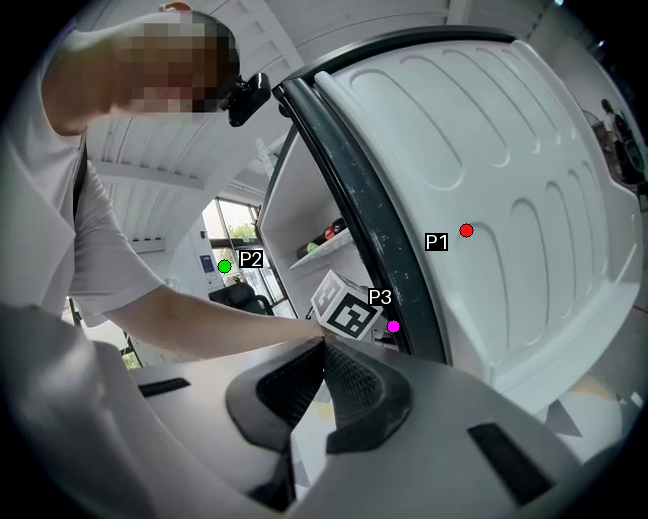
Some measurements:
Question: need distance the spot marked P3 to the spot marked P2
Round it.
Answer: 455 centimetres

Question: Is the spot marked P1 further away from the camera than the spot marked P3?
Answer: No

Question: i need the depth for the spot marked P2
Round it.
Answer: 371 centimetres

